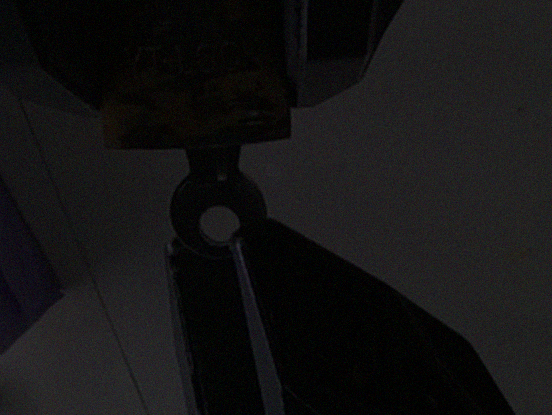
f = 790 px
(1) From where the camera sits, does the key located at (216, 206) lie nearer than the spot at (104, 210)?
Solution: Yes.
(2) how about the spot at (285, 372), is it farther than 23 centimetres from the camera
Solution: No.
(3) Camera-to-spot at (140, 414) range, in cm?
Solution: About 35.1 centimetres.
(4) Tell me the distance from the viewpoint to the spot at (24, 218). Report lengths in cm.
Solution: About 31.5 centimetres.
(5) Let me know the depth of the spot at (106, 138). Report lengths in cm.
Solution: About 9.4 centimetres.
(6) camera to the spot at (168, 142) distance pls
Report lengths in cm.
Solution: About 9.4 centimetres.
